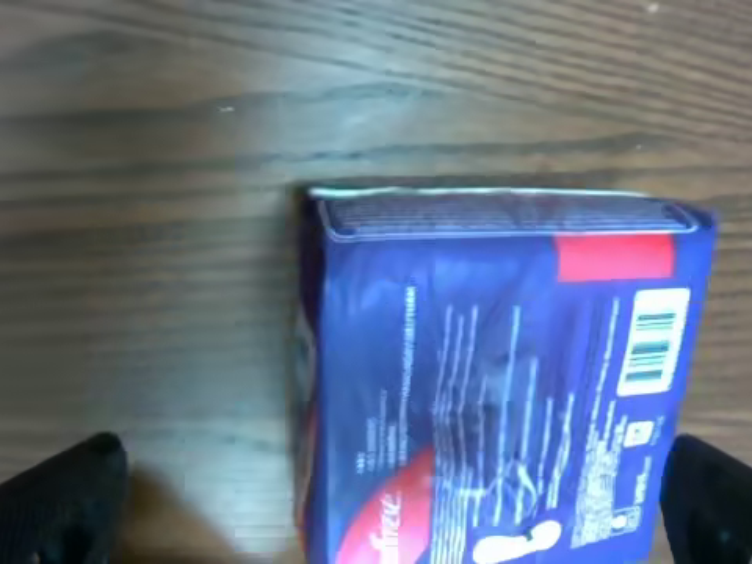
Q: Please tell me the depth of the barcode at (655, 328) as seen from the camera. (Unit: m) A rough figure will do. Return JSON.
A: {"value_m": 0.15}
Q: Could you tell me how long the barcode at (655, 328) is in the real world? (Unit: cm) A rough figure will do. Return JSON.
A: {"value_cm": 3}
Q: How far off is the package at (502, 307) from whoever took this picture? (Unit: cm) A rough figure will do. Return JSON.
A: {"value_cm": 14}
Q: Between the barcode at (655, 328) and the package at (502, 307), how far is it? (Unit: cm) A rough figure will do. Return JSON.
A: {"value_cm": 5}
